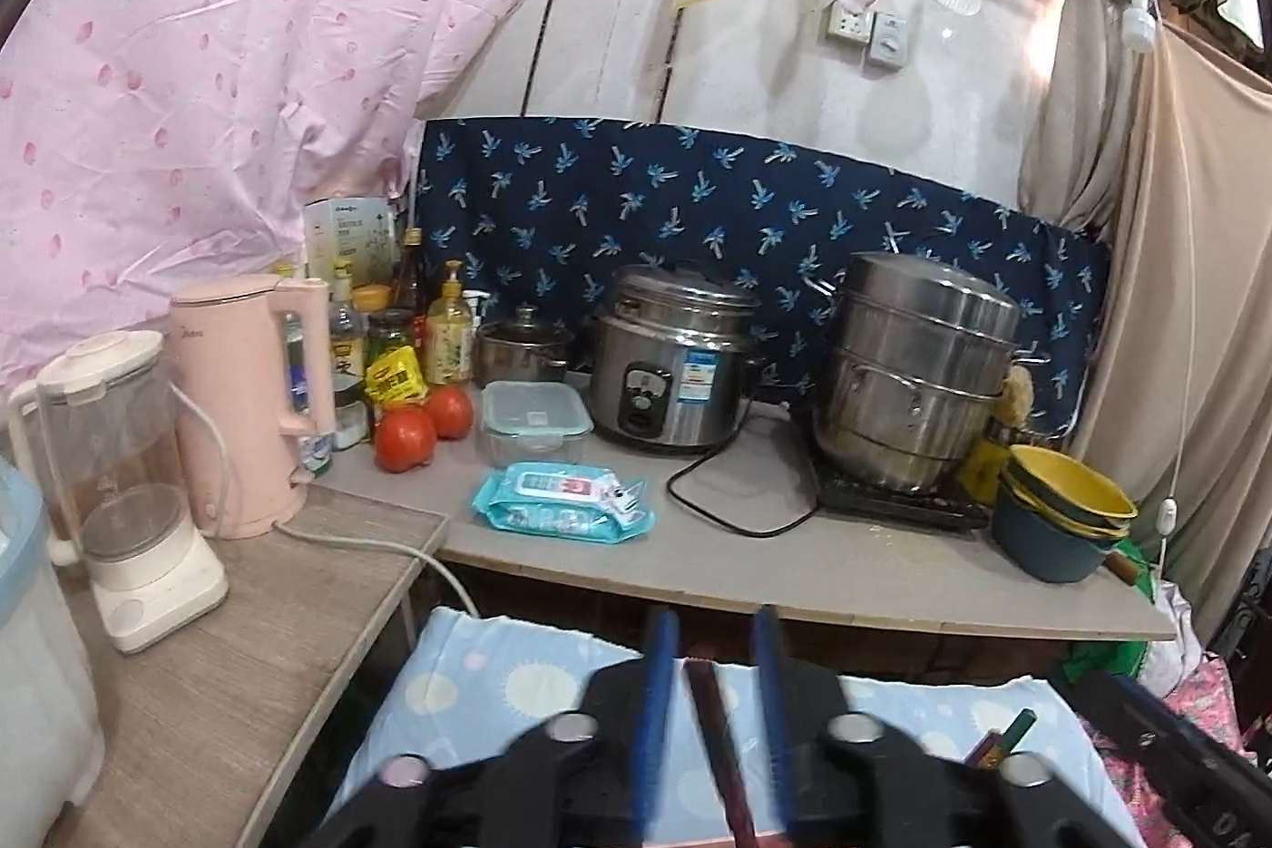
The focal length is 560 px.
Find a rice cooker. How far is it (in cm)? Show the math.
Pixel: (672, 377)
Edges: (662, 450), (680, 270)
Span in the image = √((680 − 662)² + (450 − 270)²) = 181 px
Actual span ≈ 26.2 cm
Depth = focal length × actual span / span in the image = 560 × 26.2 / 181 = 81.1 cm
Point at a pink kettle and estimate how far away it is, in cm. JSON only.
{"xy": [250, 404], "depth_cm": 38.1}
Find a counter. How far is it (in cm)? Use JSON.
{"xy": [804, 559], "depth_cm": 66.3}
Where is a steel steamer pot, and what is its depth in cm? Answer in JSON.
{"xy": [922, 386], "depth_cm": 69.0}
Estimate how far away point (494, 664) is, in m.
0.432
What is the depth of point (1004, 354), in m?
0.707
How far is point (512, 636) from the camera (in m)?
0.469
